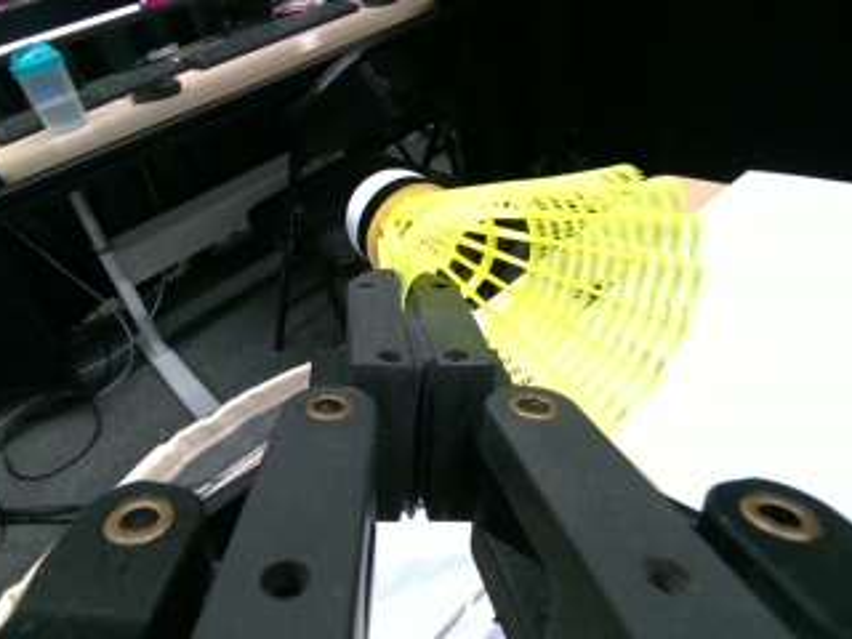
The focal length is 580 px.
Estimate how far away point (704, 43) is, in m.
1.169
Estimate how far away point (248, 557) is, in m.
0.052
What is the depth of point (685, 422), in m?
0.379
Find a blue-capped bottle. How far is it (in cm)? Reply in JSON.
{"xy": [49, 89], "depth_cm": 108.2}
